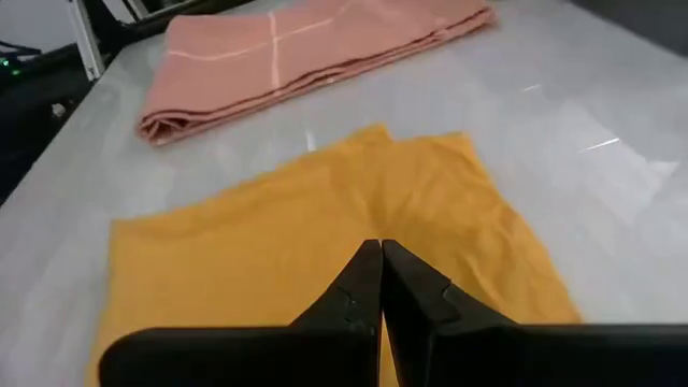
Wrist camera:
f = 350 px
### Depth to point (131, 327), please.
18.7 centimetres

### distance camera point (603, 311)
14.9 centimetres

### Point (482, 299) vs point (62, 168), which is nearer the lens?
Point (482, 299)

